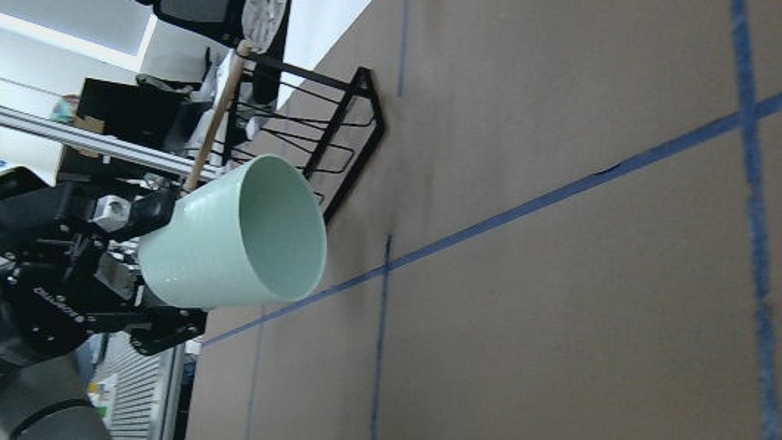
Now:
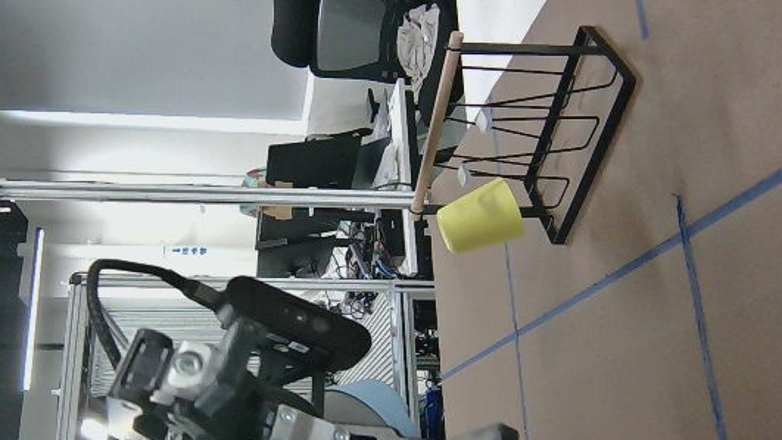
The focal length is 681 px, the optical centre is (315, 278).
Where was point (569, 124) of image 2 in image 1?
[334, 150]
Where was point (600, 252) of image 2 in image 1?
[332, 265]
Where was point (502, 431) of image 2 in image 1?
moved
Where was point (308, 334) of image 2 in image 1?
moved
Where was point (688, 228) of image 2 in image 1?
[389, 263]
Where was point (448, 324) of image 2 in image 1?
hidden
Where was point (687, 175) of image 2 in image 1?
[397, 220]
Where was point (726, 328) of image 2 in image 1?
[393, 350]
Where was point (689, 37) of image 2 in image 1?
[424, 108]
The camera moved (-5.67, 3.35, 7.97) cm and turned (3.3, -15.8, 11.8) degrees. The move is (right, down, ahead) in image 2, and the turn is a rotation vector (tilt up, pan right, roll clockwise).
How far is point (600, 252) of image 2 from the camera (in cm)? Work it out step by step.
In image 1: (332, 265)
Lens distortion: small
Without the rotation = (332, 265) rotated by (-3.3, 15.8, -11.8) degrees = (526, 281)
Parallax in x = 526 - 600 = -74 px
Pixels from centre = 526 - 315 = 211 px
Depth = (focal length * move right - pixels from centre * move ahead) / parallax = (681 * (-5.67) - 211 * 7.97) / (-74) = (-3861.27 - 1681.67) / (-74) = -5542.94 / (-74) = 74.9 cm
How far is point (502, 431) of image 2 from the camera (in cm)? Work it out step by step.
In image 1: it moved, so can't triangulate
Estimated depth ~ 30.5 cm
